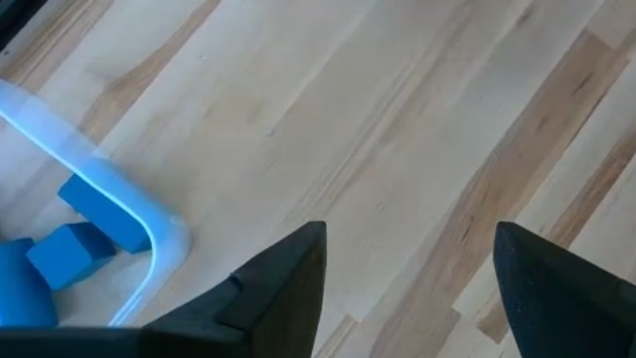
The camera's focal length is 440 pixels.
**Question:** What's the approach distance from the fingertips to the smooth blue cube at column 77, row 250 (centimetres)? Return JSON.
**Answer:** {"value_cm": 13.8}

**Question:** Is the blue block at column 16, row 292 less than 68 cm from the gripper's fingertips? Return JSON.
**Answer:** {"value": true}

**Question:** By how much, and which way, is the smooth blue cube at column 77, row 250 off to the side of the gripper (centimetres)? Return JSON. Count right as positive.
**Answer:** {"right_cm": -19.5}

